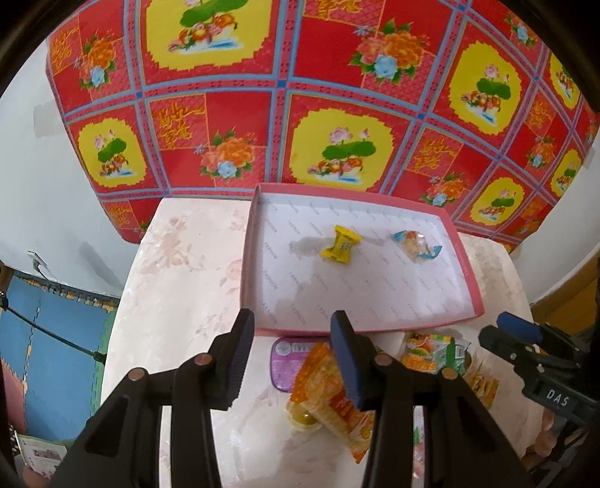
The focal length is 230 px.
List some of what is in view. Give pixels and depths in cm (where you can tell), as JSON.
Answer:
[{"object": "pale marbled table", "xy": [180, 285], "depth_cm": 21.5}, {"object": "purple packet", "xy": [286, 362], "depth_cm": 17.4}, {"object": "pink-rimmed white tray", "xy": [259, 240], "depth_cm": 25.5}, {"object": "blue floor mat", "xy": [47, 341]}, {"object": "orange packet", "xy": [326, 390], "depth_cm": 14.5}, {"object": "yellow wrapped candy", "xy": [340, 244], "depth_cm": 24.4}]

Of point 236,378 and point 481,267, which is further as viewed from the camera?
point 481,267

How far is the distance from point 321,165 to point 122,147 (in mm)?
250

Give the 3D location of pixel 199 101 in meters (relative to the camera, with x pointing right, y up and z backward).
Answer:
(-0.090, 0.152, -0.176)

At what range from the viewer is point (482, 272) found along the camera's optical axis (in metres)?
0.276

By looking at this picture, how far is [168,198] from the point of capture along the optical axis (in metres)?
0.282

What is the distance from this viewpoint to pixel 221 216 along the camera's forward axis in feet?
0.895

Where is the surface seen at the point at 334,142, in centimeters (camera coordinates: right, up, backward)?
(4.7, 12.3, -22.4)

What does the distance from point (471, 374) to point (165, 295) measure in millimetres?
357

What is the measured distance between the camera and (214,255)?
0.240 metres

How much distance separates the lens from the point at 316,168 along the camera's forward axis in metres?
0.255

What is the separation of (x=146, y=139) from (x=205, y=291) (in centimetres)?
18.8

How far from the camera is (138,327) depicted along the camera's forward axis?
0.182 metres

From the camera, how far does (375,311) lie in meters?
0.224

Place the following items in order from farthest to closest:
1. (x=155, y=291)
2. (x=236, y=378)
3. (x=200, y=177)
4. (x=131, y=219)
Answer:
(x=131, y=219)
(x=200, y=177)
(x=155, y=291)
(x=236, y=378)

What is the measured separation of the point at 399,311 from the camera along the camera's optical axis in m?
0.227

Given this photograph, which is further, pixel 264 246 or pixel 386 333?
pixel 264 246

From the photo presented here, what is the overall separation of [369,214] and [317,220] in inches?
3.16
